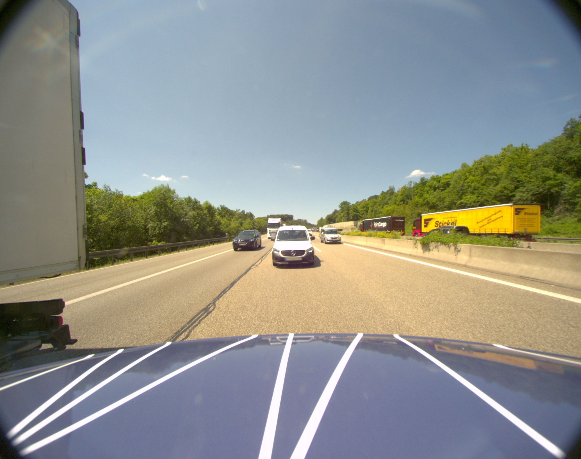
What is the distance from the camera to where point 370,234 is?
19.7 m

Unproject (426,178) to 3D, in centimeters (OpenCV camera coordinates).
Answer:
(4536, -1800, 6839)

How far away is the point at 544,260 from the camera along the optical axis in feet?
17.7

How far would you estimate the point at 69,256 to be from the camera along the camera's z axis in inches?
81.3

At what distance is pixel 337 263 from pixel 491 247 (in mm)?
6168

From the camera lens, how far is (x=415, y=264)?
9.24 m

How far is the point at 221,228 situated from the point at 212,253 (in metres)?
29.9

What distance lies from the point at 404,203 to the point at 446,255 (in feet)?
216

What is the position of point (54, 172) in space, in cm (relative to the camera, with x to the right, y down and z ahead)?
(-229, -57, 197)

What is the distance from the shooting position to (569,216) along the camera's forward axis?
2557 centimetres

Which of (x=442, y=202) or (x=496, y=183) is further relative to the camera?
(x=442, y=202)

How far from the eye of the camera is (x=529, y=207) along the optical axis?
18.4 metres

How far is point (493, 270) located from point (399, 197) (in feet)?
263

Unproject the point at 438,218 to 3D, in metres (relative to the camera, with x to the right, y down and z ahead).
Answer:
(21.42, -1.96, 29.74)

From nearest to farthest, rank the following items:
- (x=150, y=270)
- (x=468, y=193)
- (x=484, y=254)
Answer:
(x=484, y=254)
(x=150, y=270)
(x=468, y=193)

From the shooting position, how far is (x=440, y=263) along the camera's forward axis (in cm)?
887

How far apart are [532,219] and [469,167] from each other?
4365cm

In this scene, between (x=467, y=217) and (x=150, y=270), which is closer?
(x=150, y=270)

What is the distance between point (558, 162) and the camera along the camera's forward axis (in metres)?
27.3

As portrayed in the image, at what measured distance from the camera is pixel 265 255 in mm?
13803

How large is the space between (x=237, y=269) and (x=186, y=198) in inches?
1252

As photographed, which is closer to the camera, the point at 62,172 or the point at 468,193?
the point at 62,172

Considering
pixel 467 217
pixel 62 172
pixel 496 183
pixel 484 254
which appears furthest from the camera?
pixel 496 183
